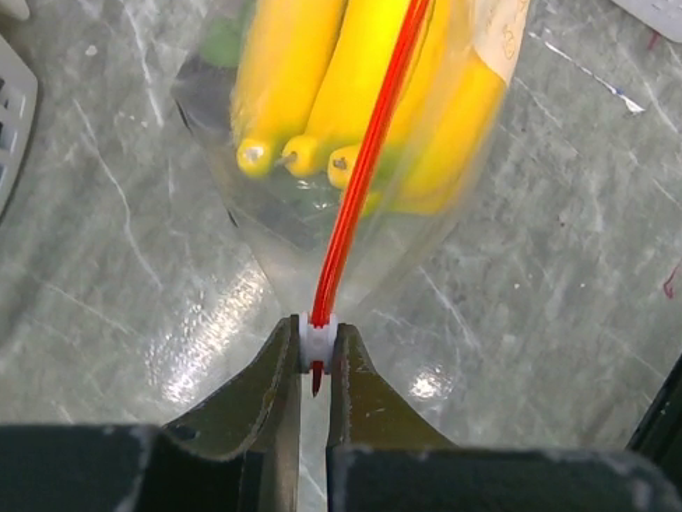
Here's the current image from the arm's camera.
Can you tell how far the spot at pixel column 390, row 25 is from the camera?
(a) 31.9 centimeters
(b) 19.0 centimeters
(b)
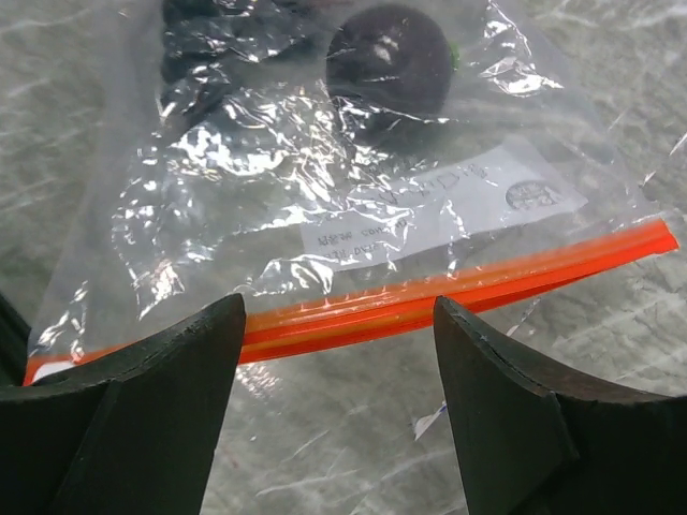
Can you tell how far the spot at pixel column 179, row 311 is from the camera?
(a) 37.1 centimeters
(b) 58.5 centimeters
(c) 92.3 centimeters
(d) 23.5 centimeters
(d)
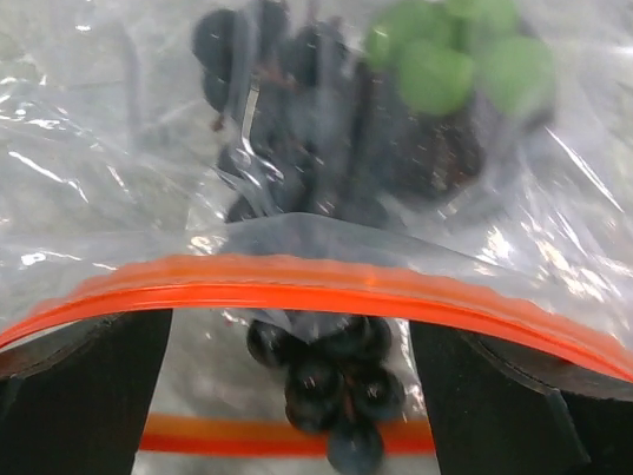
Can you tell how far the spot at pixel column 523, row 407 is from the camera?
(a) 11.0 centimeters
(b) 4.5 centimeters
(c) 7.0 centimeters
(c)
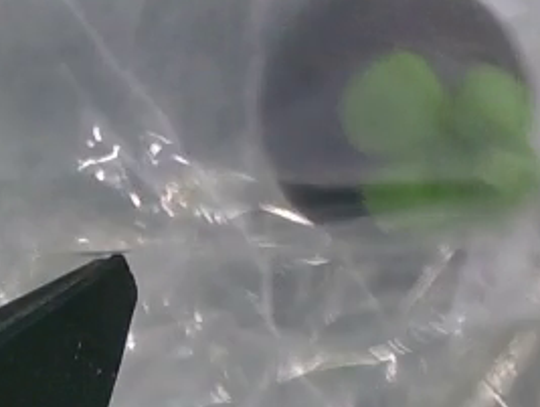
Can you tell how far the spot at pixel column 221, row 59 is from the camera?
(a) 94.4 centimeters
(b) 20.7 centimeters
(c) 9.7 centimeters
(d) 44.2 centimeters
(b)
